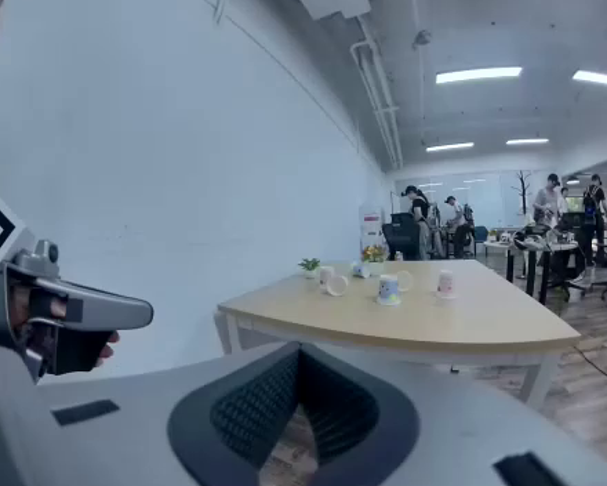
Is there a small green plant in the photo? Yes, there is.
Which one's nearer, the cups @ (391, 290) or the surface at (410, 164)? cups @ (391, 290)
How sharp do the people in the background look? Somewhat blurry and lacking detail.
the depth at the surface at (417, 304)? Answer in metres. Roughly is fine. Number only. 0.6
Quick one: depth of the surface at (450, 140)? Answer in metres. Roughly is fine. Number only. 4.4
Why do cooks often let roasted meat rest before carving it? Resting helps the meat hold on to its juices when it is cut.
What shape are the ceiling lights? The ceiling lights are long, narrow rectangles.
